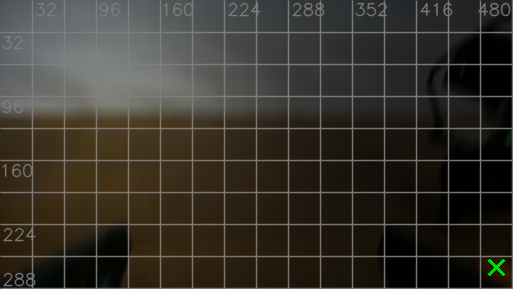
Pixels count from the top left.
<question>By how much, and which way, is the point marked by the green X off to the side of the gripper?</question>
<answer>Right 19.4 cm</answer>
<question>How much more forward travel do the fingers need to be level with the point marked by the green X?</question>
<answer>7.7 cm</answer>
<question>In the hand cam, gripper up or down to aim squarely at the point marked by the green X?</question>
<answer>Down</answer>
